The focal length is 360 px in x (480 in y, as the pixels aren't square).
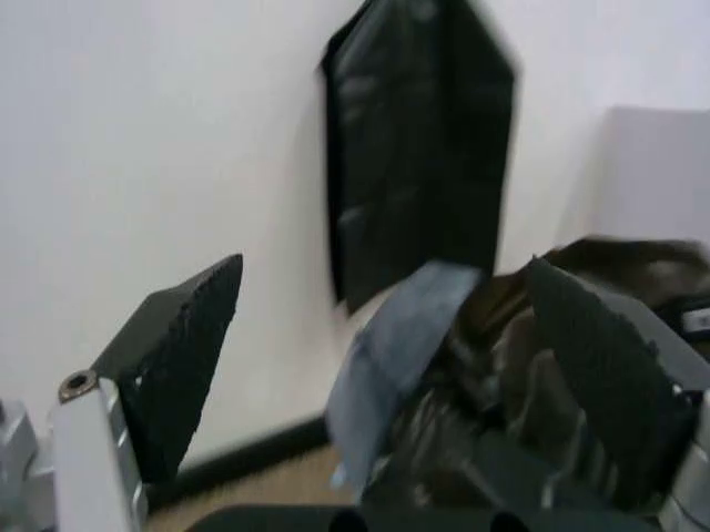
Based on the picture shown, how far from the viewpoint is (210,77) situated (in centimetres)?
41.6

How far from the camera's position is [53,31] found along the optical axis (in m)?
0.342

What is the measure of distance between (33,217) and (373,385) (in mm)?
365

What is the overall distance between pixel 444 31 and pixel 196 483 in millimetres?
590

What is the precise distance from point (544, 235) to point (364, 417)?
66.5 cm

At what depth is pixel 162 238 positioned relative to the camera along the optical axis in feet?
1.396

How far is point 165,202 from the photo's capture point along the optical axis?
420 mm

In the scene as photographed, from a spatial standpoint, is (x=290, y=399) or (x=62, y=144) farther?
(x=290, y=399)

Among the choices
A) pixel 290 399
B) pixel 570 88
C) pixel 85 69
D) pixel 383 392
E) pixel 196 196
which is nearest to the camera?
pixel 383 392

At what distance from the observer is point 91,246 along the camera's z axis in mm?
392

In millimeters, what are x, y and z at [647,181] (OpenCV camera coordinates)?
(539, -122, 657)

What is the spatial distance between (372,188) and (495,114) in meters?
0.215

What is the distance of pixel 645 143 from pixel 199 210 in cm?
76.2

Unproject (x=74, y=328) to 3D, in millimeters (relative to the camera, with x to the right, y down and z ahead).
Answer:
(-312, 49, 399)

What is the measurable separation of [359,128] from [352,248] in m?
0.125

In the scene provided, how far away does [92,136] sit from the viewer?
0.373 meters

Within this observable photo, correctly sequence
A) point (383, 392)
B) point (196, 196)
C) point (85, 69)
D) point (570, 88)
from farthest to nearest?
point (570, 88) > point (196, 196) > point (85, 69) > point (383, 392)

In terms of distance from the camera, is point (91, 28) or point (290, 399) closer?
point (91, 28)

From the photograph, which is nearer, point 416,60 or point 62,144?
point 62,144

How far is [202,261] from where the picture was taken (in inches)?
17.87

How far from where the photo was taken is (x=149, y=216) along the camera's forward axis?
1.357 feet

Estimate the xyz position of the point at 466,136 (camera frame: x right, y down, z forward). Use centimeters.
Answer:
(17.2, -15.2, 54.8)

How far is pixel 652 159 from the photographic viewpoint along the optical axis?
64.6 cm
